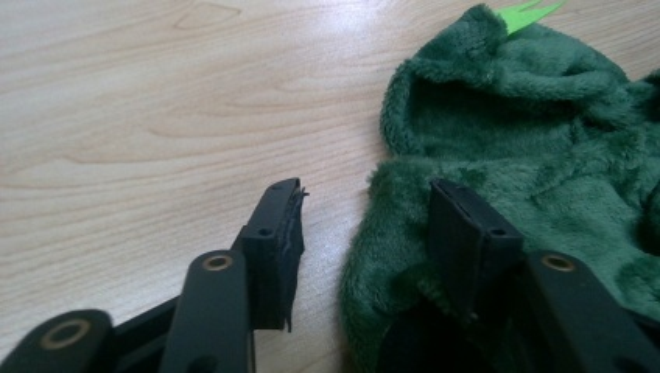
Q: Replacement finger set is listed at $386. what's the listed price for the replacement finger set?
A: The replacement finger set is listed at $386.
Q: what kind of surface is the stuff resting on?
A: Light wood-grain tabletop
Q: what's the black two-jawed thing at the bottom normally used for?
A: It's used for gripping and picking up objects.
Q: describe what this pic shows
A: A black two-jaw gripper is reaching over a light wood-grain surface, with one jaw over a fuzzy dark green piece of fabric that has a bright green bit at the top.
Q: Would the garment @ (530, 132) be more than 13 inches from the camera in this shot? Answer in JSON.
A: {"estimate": false}
